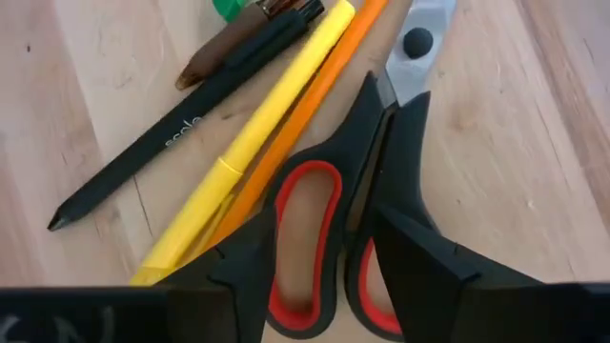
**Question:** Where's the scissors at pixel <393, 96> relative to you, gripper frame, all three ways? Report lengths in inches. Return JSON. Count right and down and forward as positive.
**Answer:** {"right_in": 0.8, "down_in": -1.7, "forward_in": 0.6}

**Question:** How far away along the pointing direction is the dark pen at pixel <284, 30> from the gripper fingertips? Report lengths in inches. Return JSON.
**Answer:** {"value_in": 1.1}

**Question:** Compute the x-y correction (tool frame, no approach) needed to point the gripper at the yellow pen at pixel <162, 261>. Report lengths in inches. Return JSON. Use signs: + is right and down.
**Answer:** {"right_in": -2.6, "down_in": 0.7}

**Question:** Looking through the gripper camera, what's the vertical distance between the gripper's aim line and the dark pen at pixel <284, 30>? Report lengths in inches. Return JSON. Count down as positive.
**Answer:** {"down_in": -2.5}

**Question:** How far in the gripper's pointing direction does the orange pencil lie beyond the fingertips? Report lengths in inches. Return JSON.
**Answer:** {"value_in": 0.4}

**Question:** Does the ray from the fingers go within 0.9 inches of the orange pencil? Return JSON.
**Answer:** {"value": false}

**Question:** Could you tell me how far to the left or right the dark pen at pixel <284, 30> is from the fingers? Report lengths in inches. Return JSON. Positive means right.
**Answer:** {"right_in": -0.7}

